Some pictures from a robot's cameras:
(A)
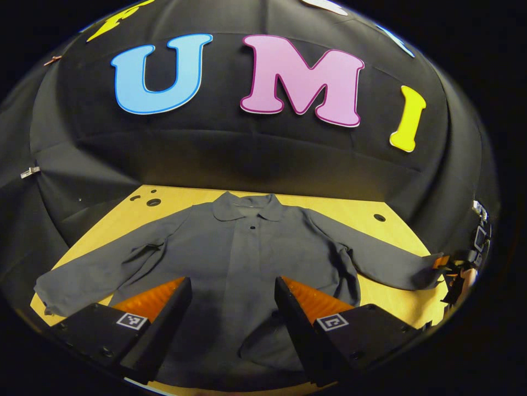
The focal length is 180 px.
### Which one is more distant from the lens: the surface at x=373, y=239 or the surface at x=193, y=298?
The surface at x=373, y=239

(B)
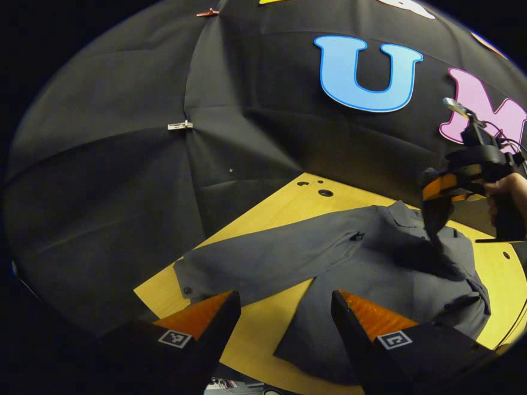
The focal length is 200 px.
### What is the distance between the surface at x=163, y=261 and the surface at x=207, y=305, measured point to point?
671 mm

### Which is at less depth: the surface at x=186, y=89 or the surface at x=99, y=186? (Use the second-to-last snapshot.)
The surface at x=186, y=89

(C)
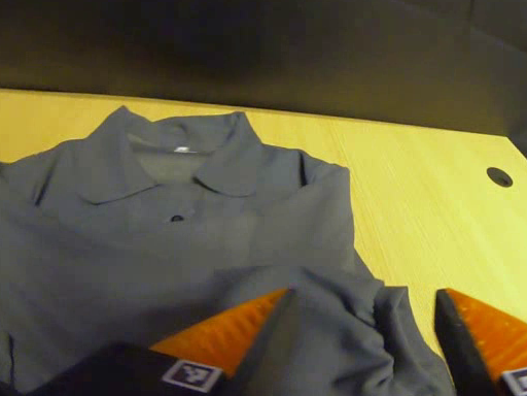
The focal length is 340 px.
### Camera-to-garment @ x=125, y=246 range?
309 mm

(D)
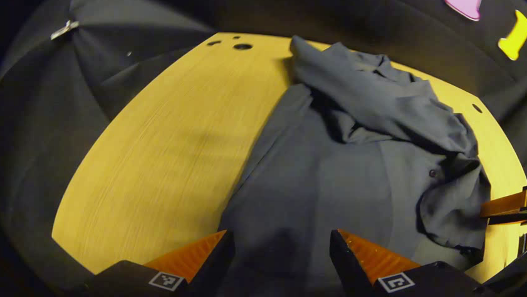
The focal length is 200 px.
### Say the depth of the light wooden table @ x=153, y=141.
274 mm

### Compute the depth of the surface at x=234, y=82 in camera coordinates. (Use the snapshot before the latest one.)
410 mm

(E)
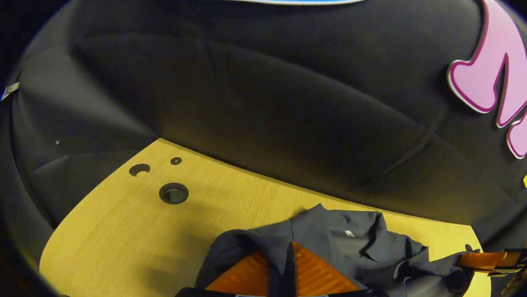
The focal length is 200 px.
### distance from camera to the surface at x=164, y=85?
276 mm

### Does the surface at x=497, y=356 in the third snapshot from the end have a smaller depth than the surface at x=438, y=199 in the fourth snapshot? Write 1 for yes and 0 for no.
1

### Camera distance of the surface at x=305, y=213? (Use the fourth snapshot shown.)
208 mm

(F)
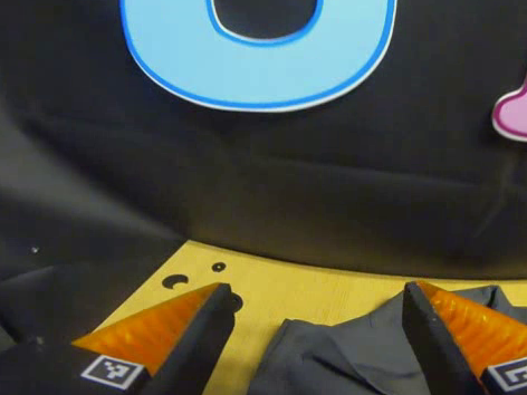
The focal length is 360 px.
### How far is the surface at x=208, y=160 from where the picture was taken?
451 mm

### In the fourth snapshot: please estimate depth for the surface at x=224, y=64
439 mm

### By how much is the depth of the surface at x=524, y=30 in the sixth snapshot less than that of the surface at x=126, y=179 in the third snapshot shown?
139 mm

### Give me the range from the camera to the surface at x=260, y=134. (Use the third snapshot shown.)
440 mm

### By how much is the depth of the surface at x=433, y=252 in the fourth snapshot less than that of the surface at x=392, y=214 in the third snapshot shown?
229 mm

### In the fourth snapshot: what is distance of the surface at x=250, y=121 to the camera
304 mm

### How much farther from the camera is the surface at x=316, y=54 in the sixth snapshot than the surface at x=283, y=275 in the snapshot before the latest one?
214 mm

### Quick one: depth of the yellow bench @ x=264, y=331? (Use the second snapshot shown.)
220 mm

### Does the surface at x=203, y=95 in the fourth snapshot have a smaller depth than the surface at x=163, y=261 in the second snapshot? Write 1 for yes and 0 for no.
1

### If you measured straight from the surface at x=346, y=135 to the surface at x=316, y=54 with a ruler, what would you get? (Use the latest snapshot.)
102 mm

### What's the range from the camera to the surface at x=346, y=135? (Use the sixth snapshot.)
357 mm

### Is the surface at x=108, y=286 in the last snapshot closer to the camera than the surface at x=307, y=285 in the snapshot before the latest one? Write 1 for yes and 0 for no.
0

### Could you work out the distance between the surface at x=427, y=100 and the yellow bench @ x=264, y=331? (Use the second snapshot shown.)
736 mm

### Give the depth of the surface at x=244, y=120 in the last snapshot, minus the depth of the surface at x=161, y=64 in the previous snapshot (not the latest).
137 mm

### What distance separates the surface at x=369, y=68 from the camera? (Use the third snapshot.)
368 mm

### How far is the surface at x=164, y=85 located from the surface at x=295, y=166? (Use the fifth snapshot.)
280 mm

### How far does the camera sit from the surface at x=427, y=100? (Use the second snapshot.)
333 mm

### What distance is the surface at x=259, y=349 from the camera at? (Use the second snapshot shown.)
189 mm

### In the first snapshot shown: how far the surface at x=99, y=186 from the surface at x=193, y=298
708 mm

